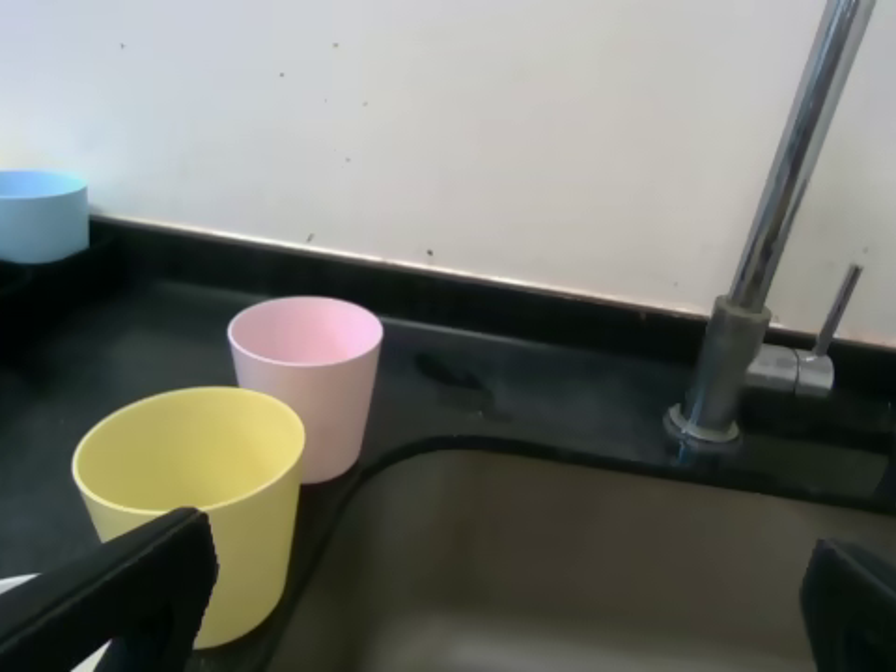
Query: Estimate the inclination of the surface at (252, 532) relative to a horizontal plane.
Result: 86°
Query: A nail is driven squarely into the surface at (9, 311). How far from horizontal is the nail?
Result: 1°
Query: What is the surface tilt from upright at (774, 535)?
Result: 51°
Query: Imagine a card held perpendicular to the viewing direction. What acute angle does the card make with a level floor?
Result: 61°
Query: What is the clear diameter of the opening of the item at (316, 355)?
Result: 65mm
